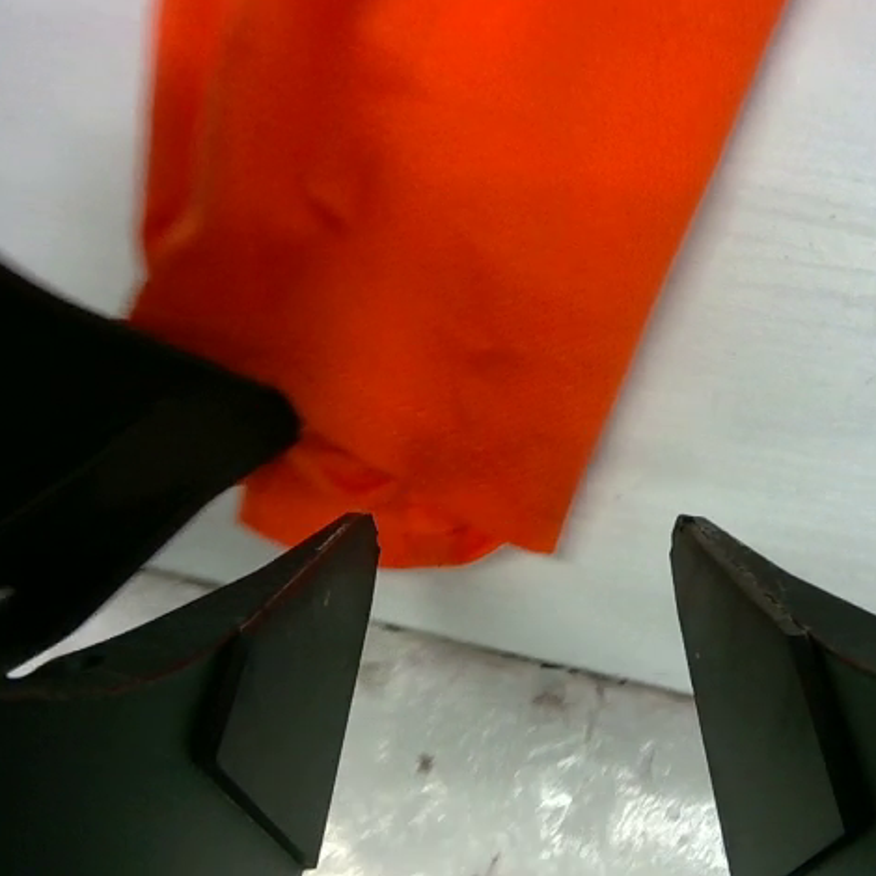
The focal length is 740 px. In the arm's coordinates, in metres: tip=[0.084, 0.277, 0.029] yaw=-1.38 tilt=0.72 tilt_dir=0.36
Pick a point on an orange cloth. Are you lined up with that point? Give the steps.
Orange cloth: pixel (422, 192)
Going straight down, the gripper lands at: (534, 510)
Gap right in the picture ≈ -0.021 m
Gap up in the picture ≈ 0.069 m
Picture right, in the arm's axes = (cos(yaw), sin(yaw)) = (cos(-1.38), sin(-1.38)) = (0.190, -0.982)
Picture up, in the arm's axes = (-sin(yaw), cos(yaw)) = (0.982, 0.190)
Move = gap right * picture right + gap up * picture up = -0.021 * (0.190, -0.982) + 0.069 * (0.982, 0.190) = (0.064, 0.034) m
Target = tip + move = (0.084, 0.277) + (0.064, 0.034) = (0.148, 0.311) m
Distance to move = sqrt(0.064^2 + 0.034^2) = 0.072 m
Lined up (within 0.02 m)? 0.072 >= 0.02, so no
